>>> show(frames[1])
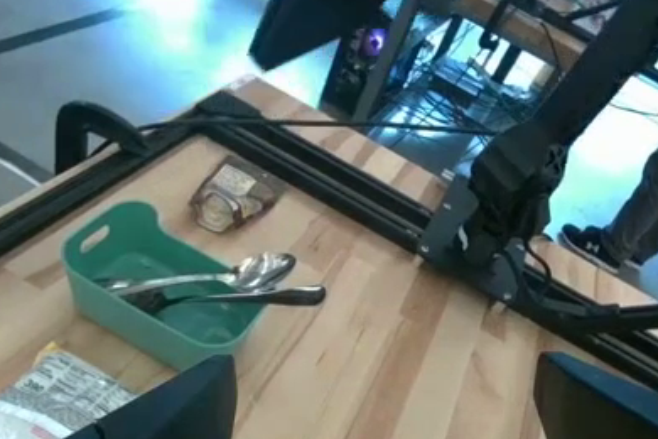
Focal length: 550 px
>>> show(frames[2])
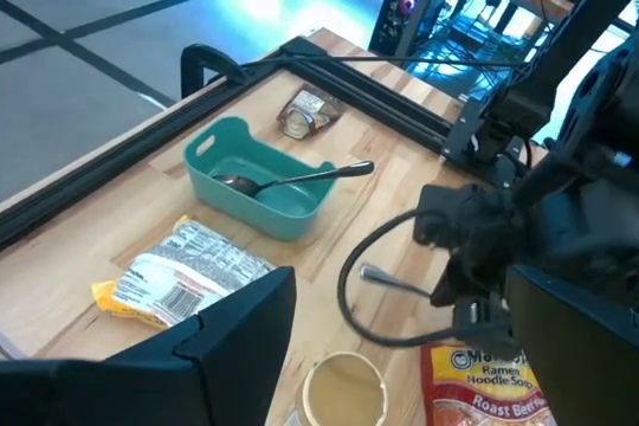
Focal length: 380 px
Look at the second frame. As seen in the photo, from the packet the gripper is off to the right.
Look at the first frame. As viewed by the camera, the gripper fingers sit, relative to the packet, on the right.
